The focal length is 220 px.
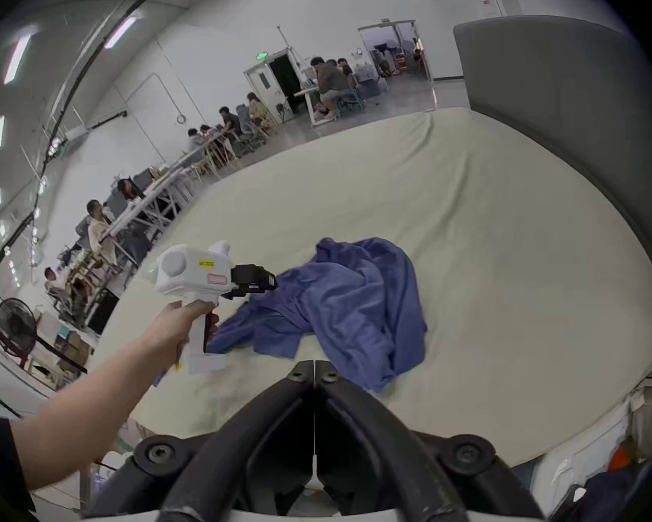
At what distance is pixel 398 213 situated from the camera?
0.49 meters

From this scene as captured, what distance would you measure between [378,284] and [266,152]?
4.18 meters

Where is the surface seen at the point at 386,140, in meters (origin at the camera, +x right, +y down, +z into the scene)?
(0.260, -0.507, 0.835)

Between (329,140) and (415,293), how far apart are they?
108.0 centimetres

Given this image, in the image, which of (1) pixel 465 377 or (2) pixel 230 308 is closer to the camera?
(1) pixel 465 377

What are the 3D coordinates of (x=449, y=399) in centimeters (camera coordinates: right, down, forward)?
(16.5, 17.8, 22.5)

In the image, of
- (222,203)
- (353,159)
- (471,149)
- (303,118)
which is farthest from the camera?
(303,118)

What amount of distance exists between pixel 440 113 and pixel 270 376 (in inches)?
54.02

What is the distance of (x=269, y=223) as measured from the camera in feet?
2.20

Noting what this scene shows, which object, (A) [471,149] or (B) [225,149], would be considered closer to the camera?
(A) [471,149]

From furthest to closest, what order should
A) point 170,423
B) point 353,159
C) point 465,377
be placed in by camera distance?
point 353,159 > point 170,423 > point 465,377

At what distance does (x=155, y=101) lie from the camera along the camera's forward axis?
15.602ft

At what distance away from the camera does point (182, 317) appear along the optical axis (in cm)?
26.0

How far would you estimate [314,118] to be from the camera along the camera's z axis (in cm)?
376.5

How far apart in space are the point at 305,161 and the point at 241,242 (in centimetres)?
54.5

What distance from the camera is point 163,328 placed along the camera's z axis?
0.24 metres

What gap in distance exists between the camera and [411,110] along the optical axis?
9.737 ft

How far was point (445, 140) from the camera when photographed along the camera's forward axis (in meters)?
0.69

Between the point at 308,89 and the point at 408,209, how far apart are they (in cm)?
422.8

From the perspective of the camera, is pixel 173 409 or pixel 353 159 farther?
pixel 353 159

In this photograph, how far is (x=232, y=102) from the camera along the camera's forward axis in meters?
5.33

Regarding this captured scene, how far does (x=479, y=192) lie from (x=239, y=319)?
0.62 metres

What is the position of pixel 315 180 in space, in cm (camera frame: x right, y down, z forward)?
(-3.7, -29.2, 77.5)
